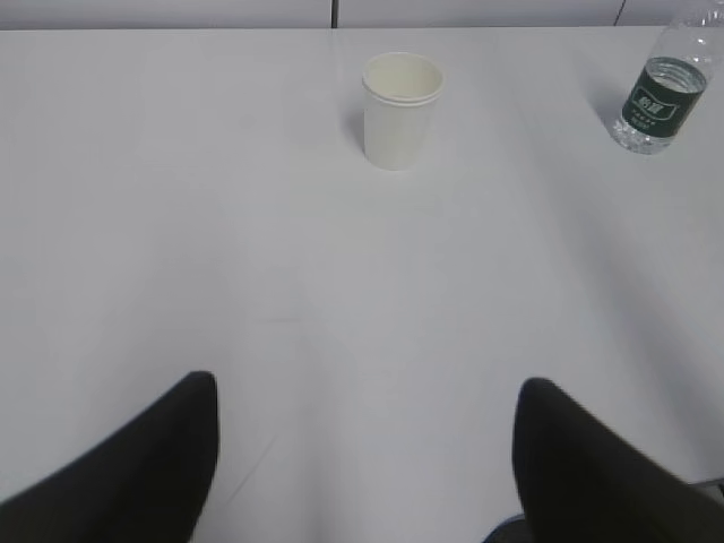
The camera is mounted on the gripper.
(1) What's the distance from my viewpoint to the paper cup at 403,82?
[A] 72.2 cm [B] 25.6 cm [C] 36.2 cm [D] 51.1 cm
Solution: [D] 51.1 cm
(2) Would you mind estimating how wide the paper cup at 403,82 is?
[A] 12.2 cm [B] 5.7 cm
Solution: [B] 5.7 cm
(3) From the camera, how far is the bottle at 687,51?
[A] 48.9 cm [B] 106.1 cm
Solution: [A] 48.9 cm
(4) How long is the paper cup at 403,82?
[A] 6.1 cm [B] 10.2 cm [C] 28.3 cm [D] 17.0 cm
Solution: [B] 10.2 cm
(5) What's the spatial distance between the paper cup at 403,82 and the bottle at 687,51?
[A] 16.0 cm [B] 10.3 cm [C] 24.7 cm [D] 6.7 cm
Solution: [C] 24.7 cm
